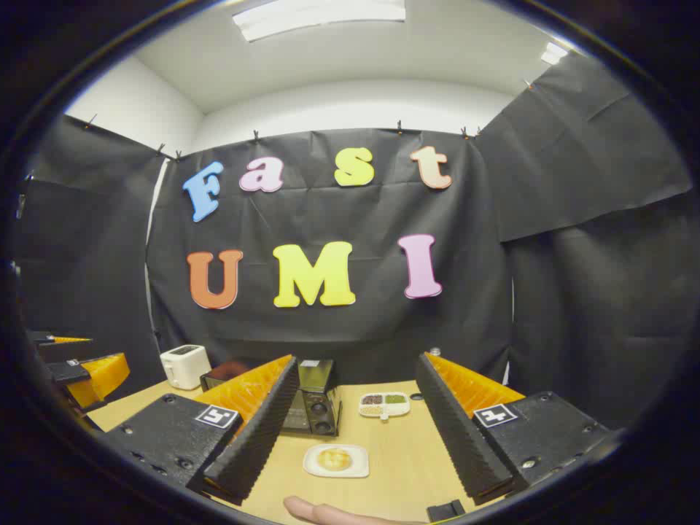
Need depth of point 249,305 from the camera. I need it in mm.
about 949 mm
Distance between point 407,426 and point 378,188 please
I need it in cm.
about 107.2 cm
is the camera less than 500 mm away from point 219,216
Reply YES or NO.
NO
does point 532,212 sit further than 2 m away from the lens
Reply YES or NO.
NO
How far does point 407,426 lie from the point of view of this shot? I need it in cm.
about 48.1 cm
